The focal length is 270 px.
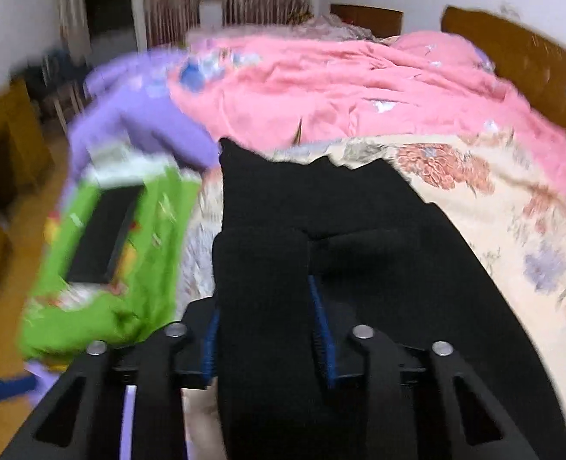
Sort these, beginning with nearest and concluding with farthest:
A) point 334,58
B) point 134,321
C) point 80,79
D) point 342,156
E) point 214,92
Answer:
point 134,321
point 342,156
point 214,92
point 334,58
point 80,79

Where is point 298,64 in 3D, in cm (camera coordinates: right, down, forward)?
(4.9, -44.7, 62.2)

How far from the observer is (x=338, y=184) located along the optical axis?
0.749ft

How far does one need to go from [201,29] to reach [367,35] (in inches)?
73.13

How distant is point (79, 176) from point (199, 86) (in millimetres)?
314

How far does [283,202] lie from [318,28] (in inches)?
116.48

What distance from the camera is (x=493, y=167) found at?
31.8 centimetres

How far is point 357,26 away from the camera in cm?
221.1

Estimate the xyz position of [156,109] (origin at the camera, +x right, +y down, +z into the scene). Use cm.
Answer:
(-22.6, -21.7, 40.4)

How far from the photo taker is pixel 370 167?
0.25 meters

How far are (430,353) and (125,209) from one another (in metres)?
0.38

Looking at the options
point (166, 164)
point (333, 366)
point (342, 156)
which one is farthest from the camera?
point (166, 164)

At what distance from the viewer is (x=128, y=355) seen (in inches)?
2.58

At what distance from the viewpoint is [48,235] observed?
288mm

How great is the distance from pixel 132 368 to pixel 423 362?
86 millimetres

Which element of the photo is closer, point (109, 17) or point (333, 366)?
point (333, 366)

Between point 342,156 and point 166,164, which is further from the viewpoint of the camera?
point 166,164

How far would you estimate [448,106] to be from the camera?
599 mm

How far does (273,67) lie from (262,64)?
0.03 meters

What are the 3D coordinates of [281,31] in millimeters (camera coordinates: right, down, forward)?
(14, -2074, 2225)

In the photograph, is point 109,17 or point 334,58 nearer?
point 334,58

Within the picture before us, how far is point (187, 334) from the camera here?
75mm

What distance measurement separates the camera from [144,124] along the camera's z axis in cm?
38.4
